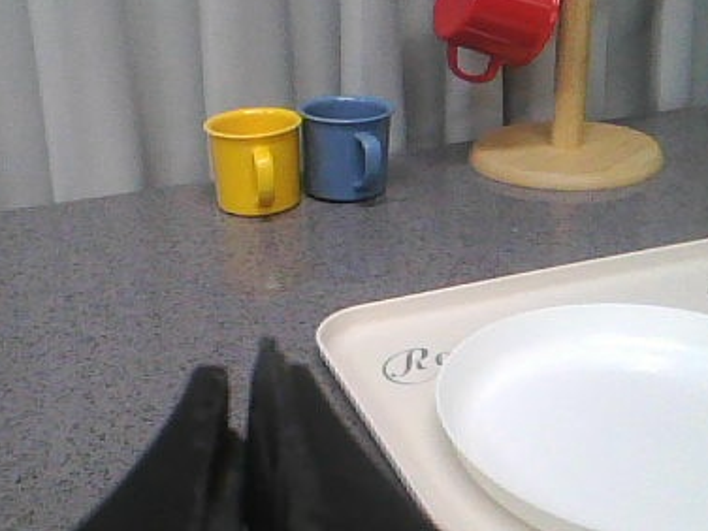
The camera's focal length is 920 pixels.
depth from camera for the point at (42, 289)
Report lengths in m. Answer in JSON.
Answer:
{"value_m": 0.610}
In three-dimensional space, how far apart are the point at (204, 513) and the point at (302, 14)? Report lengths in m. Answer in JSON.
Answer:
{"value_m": 0.748}
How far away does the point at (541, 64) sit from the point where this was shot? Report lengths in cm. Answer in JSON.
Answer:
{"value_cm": 86.9}
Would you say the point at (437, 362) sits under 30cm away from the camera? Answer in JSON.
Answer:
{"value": false}
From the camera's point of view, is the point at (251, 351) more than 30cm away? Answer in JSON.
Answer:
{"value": true}
